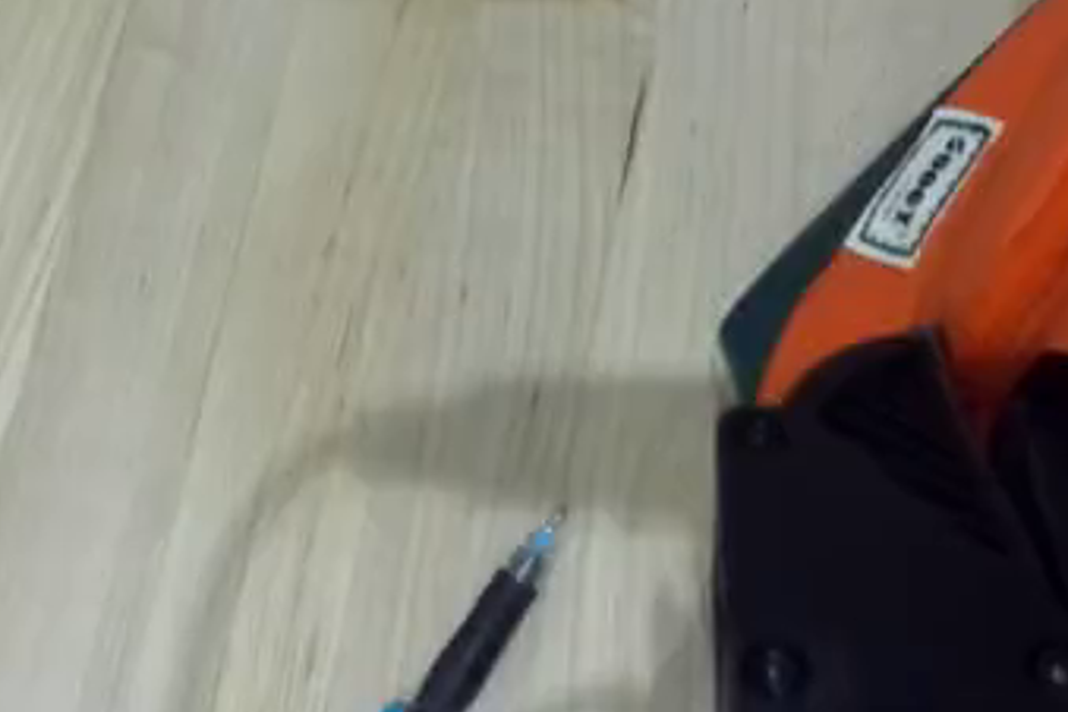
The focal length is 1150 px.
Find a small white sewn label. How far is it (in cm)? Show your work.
Pixel: (890, 231)
Edge pixels: (876, 259), (968, 112)
Size in pixels = √((968 - 876)² + (259 - 112)²) = 173 px
Physical size ≈ 3.3 cm
Distance = focal length × physical size / size in pixels = 1150 × 3.3 / 173 = 21.9 cm
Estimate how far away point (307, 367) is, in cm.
28.0
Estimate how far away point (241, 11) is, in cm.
30.2
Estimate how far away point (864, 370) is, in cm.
16.4
